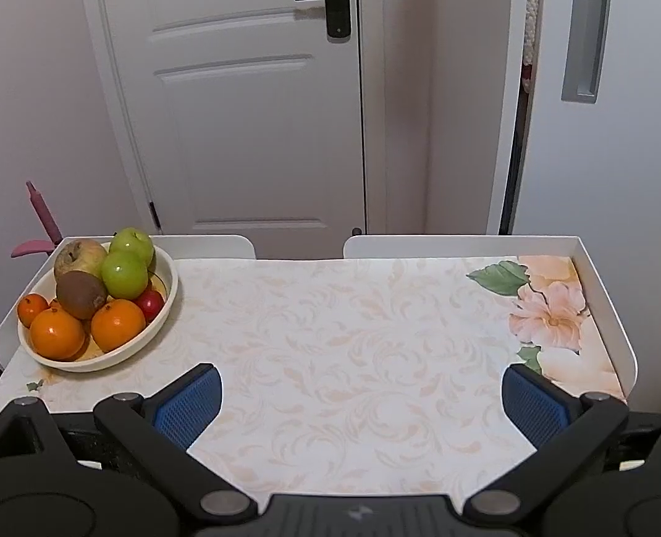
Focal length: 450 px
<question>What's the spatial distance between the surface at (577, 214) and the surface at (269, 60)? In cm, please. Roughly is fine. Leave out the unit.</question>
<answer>98</answer>
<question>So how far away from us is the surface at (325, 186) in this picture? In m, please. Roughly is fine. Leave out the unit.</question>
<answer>1.46</answer>
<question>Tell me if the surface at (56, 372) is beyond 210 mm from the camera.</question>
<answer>Yes</answer>
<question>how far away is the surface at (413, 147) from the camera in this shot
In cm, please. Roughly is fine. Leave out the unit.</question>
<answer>135</answer>
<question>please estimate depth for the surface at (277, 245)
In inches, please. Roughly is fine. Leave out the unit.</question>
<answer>64</answer>
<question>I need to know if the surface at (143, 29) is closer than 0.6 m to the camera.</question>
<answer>No</answer>
